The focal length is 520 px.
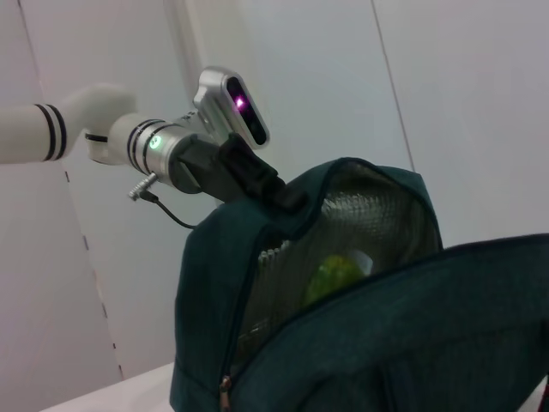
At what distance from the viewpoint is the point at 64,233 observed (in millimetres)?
1424

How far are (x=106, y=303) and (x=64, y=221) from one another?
0.833 feet

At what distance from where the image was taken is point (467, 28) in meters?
0.590

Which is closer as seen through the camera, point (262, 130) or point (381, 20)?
point (262, 130)

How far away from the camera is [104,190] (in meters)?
1.440

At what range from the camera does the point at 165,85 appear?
4.714 feet

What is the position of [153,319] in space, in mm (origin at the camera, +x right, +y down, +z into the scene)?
(-359, 318, 1482)

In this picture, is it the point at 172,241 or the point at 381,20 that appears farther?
the point at 172,241

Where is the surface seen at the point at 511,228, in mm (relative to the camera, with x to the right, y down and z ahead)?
(271, 24, 614)

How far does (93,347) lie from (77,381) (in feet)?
0.317

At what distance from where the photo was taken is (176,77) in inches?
56.73

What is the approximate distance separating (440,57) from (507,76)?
9.5 cm

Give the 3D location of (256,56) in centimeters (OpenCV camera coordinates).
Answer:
(-4.6, -29.6, 101.6)

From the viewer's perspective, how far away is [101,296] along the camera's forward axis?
1.445m

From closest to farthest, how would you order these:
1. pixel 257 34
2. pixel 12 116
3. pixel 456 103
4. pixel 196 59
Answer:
pixel 12 116
pixel 456 103
pixel 257 34
pixel 196 59

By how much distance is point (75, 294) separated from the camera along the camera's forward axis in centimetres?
143.3

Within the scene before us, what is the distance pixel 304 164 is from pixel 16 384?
3.307ft

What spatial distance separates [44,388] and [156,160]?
118.0cm

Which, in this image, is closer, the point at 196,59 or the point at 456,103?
the point at 456,103

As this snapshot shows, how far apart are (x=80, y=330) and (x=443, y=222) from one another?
3.628ft

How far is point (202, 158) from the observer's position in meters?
0.441

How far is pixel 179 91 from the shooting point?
1444 millimetres

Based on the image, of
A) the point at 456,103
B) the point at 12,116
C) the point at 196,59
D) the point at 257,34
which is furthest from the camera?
the point at 196,59
